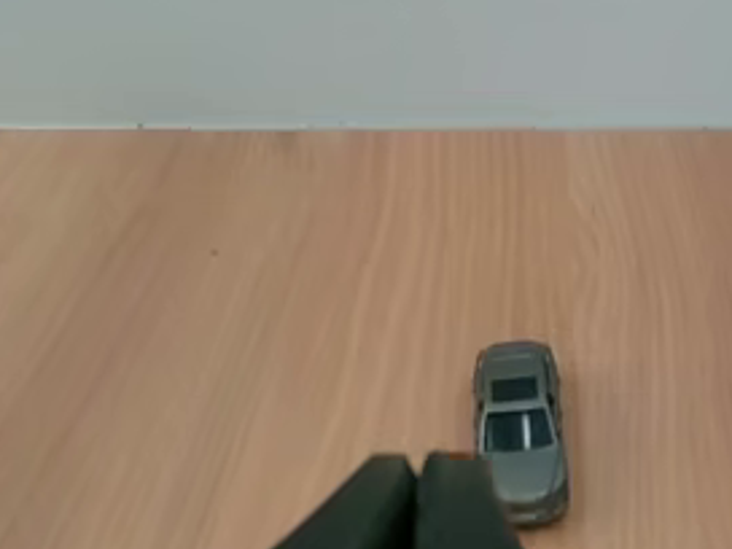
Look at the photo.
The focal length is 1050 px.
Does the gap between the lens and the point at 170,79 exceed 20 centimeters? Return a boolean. true
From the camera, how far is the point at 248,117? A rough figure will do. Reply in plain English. Roughly 51 centimeters.
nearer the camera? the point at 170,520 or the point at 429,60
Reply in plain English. The point at 170,520 sits closer.
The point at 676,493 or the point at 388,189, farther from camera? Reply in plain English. the point at 388,189
